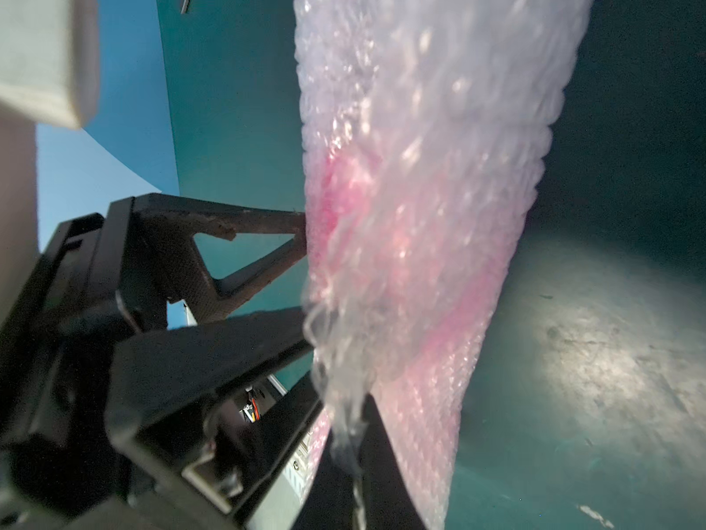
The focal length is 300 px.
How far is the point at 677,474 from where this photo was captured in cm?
12.1

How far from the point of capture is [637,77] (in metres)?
0.105

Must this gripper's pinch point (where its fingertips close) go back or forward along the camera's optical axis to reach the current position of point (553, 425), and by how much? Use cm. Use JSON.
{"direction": "forward", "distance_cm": 5.2}

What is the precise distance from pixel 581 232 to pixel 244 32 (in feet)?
1.025

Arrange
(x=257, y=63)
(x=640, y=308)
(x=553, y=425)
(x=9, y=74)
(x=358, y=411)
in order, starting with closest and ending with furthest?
1. (x=9, y=74)
2. (x=358, y=411)
3. (x=640, y=308)
4. (x=553, y=425)
5. (x=257, y=63)

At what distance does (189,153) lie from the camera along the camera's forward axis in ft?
1.439

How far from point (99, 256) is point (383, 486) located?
107 millimetres

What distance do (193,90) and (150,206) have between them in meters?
0.344

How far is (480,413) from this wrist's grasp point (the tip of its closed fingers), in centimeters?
11.0

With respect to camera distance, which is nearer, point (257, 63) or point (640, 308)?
point (640, 308)

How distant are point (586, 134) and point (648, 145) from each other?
19 mm

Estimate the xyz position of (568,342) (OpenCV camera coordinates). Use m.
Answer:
(0.097, 0.033, 0.137)

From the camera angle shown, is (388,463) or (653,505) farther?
(653,505)

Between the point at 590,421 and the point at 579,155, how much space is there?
0.109m

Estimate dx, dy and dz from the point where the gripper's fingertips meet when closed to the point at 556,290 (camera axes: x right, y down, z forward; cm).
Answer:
(8.8, -3.7, 4.0)

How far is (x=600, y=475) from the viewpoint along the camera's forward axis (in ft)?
0.456

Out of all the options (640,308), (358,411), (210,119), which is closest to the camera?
(358,411)

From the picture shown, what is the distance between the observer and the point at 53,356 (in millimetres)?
73

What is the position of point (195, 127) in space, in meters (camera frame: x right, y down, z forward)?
(-0.219, -0.178, 0.401)

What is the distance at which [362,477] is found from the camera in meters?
0.068

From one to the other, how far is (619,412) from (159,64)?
0.642m

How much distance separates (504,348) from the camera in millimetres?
158

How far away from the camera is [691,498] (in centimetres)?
11.9

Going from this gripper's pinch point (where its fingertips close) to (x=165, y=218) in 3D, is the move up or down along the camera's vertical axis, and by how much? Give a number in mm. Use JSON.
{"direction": "up", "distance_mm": 66}

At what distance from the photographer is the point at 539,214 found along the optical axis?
5.29 inches

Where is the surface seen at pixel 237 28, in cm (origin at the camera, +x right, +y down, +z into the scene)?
(-11.3, -21.5, 27.9)

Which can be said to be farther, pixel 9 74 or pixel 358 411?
pixel 358 411
